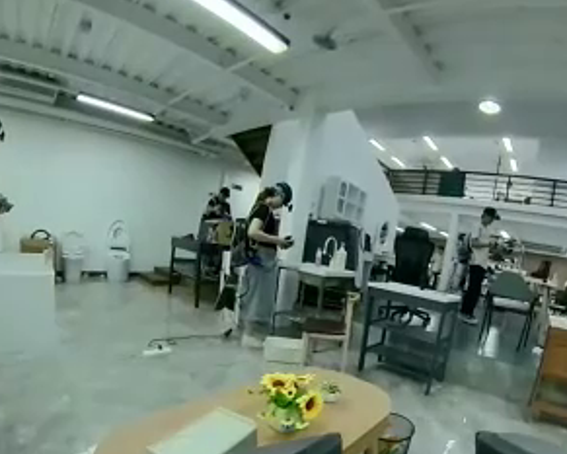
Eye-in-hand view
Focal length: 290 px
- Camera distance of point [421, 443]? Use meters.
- It's about 1.186 m away.
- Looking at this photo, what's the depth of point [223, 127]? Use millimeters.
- The depth is 5250 mm.
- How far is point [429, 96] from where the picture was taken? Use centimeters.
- I'd estimate 261.3 cm.
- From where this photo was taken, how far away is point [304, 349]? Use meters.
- 2.315 m or so.
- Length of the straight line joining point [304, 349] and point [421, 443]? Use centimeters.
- Around 126.2 cm.
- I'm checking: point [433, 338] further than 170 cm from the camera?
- yep
